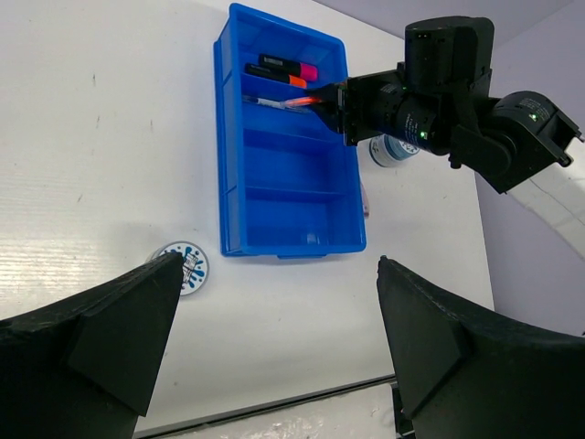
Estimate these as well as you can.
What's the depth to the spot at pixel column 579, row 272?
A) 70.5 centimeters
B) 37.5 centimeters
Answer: A
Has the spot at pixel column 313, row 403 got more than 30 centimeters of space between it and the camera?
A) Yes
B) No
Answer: A
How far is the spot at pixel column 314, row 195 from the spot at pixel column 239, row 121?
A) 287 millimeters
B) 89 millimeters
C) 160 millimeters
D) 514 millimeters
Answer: C
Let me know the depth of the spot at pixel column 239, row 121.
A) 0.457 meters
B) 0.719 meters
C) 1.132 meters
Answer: A
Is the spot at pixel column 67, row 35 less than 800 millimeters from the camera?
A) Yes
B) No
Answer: A
